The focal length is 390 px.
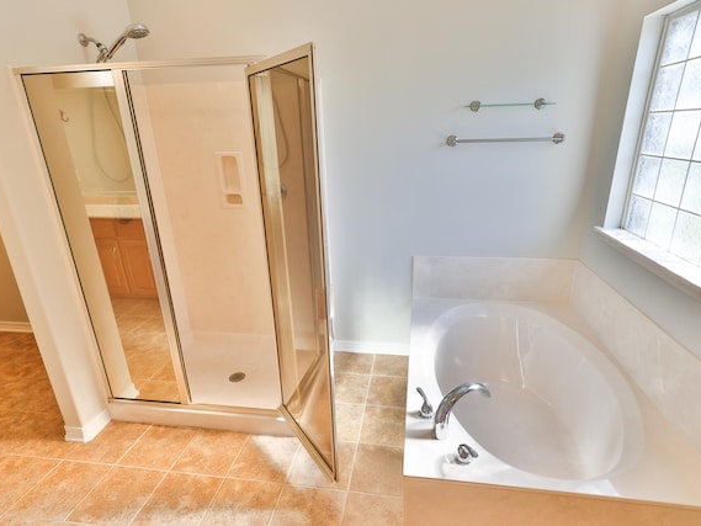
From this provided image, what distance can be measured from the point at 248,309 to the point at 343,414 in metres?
1.07

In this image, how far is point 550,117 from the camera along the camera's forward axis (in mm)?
2062

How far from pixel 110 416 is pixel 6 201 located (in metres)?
1.24

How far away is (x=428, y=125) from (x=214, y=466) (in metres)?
2.09

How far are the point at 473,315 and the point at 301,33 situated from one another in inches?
74.8

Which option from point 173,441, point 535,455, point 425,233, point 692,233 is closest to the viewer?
point 692,233

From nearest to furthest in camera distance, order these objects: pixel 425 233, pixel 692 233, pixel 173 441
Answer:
pixel 692 233, pixel 173 441, pixel 425 233

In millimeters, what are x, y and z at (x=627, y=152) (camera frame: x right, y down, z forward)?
(1338, -534, 1825)

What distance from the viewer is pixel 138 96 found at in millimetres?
2393

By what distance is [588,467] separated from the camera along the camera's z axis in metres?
1.59

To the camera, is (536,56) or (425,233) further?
(425,233)

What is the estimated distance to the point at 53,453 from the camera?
1950 mm

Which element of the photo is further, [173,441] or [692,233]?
[173,441]

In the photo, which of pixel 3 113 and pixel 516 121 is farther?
pixel 516 121

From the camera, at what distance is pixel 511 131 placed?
211cm

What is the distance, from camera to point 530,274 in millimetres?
2350

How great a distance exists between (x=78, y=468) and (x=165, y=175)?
5.57 ft

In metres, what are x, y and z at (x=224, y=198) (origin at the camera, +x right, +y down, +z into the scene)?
(-0.83, -0.42, 2.58)

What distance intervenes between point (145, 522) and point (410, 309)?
174 centimetres

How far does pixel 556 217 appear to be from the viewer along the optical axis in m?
2.22

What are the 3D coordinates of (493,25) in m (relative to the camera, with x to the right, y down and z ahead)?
(0.74, -1.23, 1.99)

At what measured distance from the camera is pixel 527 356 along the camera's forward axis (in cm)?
217

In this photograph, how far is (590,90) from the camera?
1987 mm
